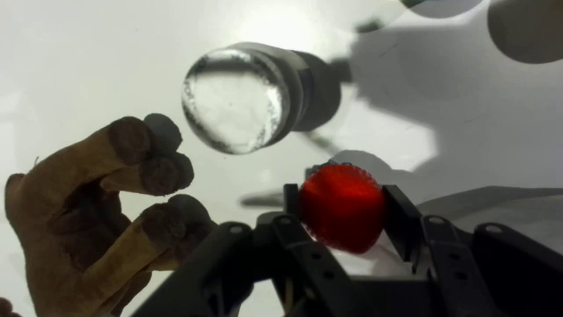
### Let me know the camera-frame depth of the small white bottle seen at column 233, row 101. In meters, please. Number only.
0.118

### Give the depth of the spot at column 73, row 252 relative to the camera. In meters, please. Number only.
0.209

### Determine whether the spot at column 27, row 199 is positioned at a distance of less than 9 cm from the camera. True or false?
false

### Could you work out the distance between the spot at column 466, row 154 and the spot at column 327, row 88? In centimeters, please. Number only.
8.9

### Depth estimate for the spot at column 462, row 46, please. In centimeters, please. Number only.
17.1

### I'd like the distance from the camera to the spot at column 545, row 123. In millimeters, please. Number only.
174

